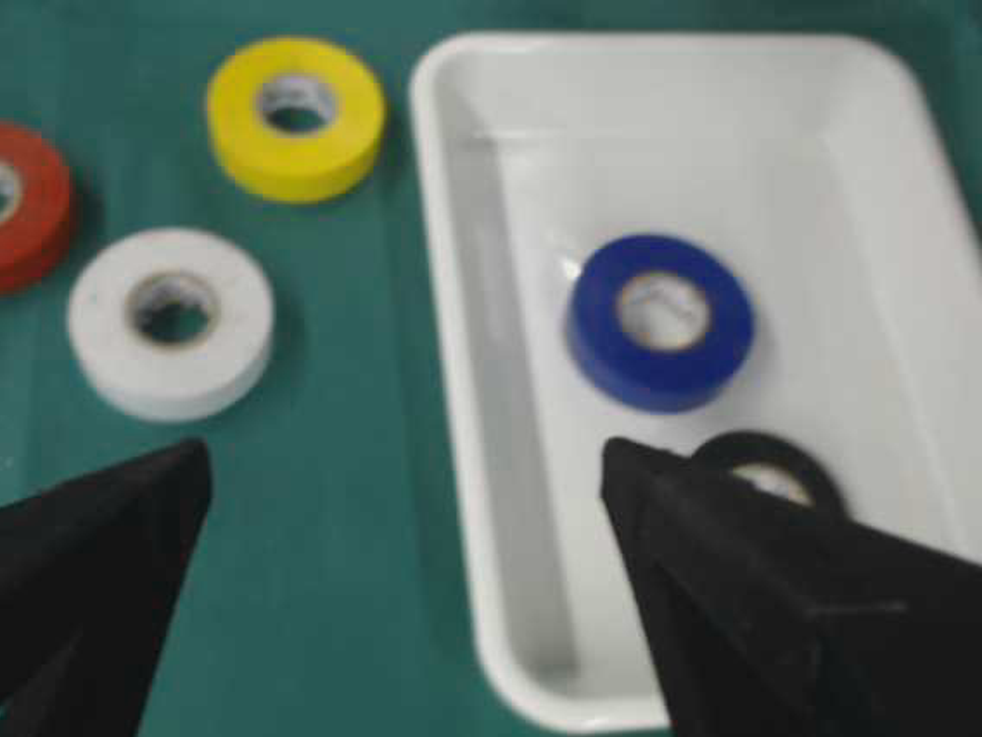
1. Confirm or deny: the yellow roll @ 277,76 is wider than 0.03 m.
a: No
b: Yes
b
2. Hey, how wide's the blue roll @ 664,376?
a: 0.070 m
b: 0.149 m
a
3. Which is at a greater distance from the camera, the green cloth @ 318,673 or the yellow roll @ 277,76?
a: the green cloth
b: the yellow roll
b
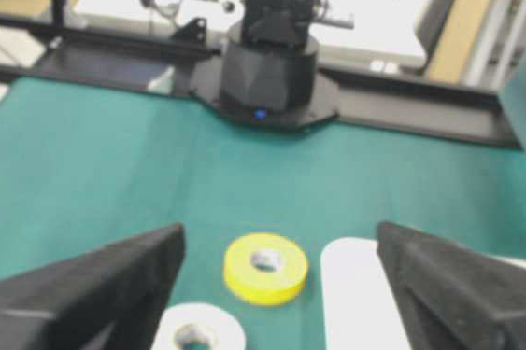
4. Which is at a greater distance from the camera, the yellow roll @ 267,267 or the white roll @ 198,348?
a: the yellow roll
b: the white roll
a
